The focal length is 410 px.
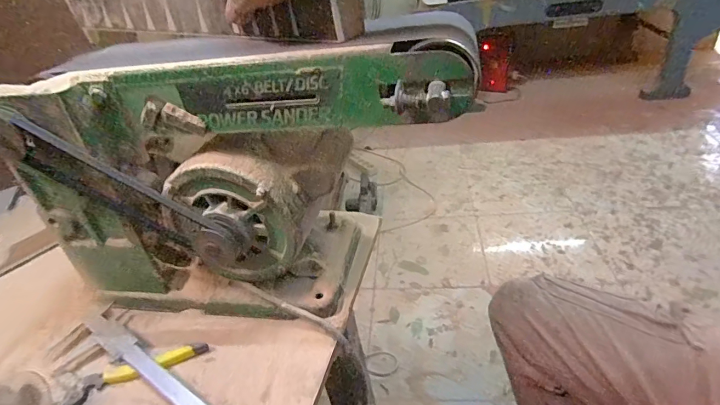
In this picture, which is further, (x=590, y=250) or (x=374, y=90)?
(x=590, y=250)

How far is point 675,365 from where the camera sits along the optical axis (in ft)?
1.556

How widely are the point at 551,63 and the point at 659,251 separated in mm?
1466

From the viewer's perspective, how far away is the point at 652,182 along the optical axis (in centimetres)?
169.1

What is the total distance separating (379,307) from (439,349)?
9.55 inches

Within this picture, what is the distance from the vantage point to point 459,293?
1344 mm

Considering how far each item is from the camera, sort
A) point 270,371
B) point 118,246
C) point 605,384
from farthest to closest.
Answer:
point 605,384 > point 118,246 > point 270,371

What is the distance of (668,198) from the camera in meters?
1.593

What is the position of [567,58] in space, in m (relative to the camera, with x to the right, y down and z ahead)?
(1.230, -0.849, 2.366)

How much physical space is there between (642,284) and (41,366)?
4.870 feet

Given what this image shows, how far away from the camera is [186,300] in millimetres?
464

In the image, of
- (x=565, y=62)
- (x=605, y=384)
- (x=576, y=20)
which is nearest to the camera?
(x=605, y=384)

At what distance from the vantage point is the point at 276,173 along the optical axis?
376 mm

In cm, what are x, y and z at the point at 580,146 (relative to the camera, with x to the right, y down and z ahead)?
(109.4, -28.0, 198.8)

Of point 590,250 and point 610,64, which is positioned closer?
point 590,250

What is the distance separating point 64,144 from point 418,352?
106.0 centimetres

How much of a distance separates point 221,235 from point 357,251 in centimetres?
19.1

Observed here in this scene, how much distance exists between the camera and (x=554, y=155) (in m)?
1.943

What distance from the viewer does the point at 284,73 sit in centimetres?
31.3

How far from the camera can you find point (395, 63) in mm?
293

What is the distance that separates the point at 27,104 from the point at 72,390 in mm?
269

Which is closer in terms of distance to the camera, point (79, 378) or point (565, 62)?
point (79, 378)

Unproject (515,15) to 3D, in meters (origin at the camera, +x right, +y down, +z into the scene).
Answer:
(0.854, -1.026, 2.193)
